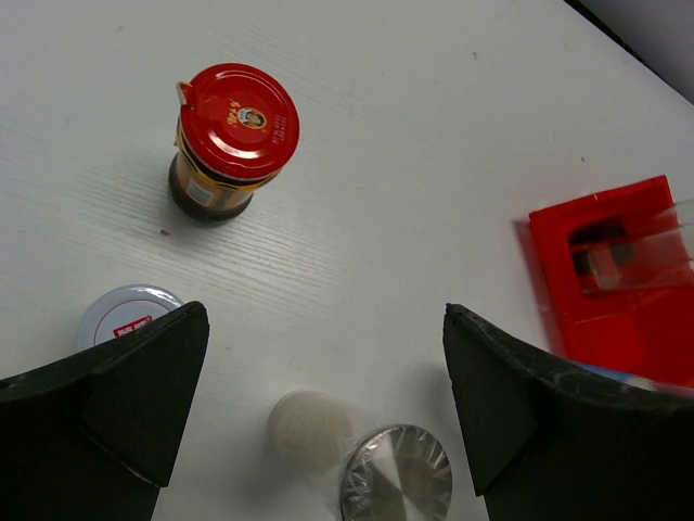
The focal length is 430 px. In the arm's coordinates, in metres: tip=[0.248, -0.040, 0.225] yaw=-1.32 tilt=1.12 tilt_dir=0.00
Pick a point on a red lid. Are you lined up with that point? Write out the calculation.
Red lid: at (240, 118)
Going straight down, the gripper lands at: (212, 327)
Offset right in the image ≈ -0.016 m, after correcting for the viewing angle (in raw pixels, the point is right of the landing spot)
Offset up in the image ≈ 0.108 m
Image right, in the arm's axes = (cos(yaw), sin(yaw)) = (cos(-1.32), sin(-1.32)) = (0.248, -0.969)
Image up, in the arm's axes = (-sin(yaw), cos(yaw)) = (0.969, 0.248)
Move = offset right · image right + offset up · image up = -0.016 · (0.248, -0.969) + 0.108 · (0.969, 0.248) = (0.101, 0.042) m
Target = tip + move = (0.248, -0.040) + (0.101, 0.042) = (0.349, 0.002) m
Distance to move = √(0.101² + 0.042²) = 0.109 m
Lined up (within 0.02 m)? 0.109 ≥ 0.02, so no
